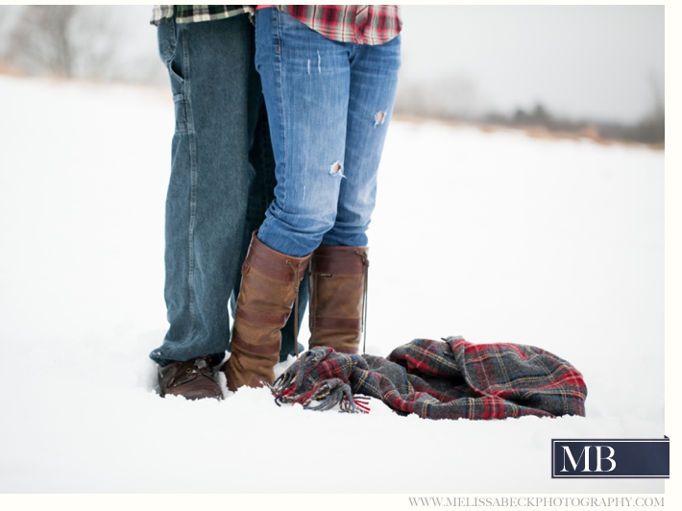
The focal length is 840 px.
the brown leather boot at (262, 314) major axis length (meters): 0.39
estimated width of the brown leather boot at (262, 314) (meters): 0.14
